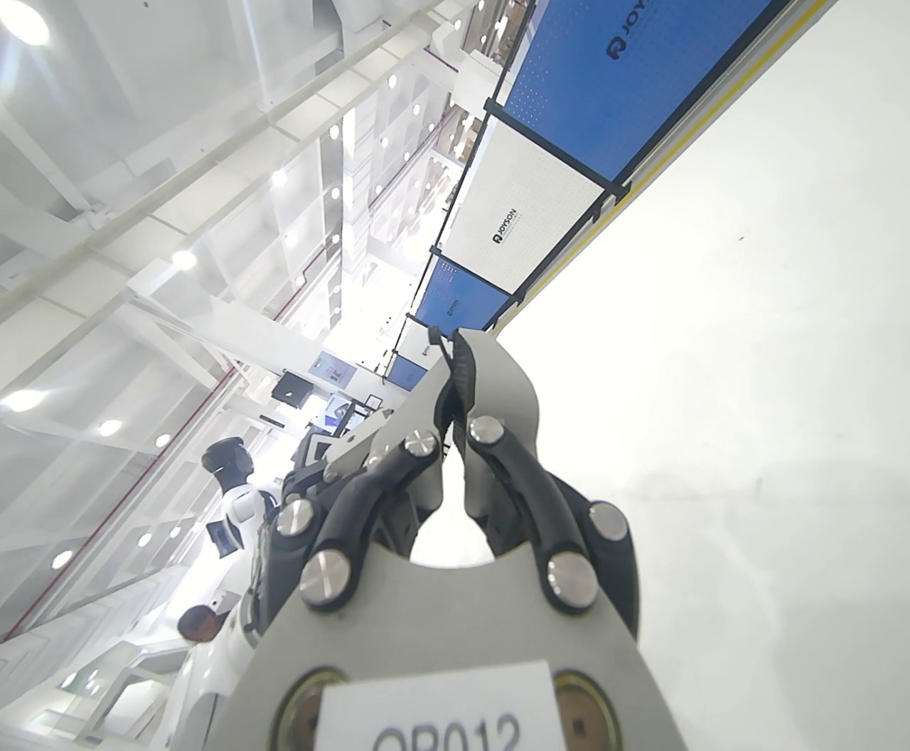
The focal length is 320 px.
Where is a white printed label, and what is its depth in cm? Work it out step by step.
Pixel: (503, 707)
Opposite edges: (320, 706), (556, 706)
Apparent size = 556 - 320 = 236 px
Real size ≈ 3.4 cm
Depth = focal length × real size / apparent size = 320 × 3.4 / 236 = 4.6 cm
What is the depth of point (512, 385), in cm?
10.8
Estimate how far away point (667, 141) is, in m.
1.440
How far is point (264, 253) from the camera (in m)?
4.151
